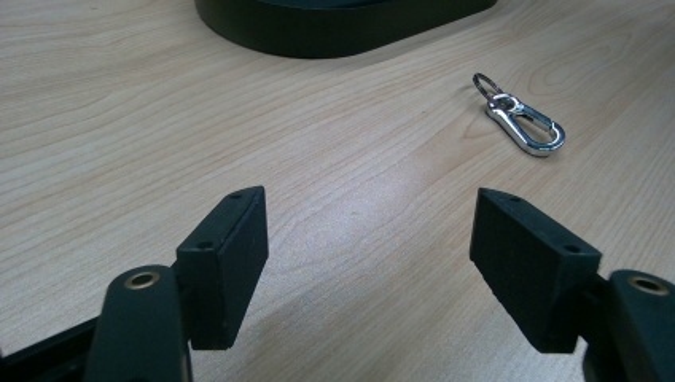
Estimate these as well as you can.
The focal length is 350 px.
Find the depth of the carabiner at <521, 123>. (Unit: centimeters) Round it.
around 20cm
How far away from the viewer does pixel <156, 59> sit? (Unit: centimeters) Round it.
around 20cm
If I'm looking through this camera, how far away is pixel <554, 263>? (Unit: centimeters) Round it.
around 7cm
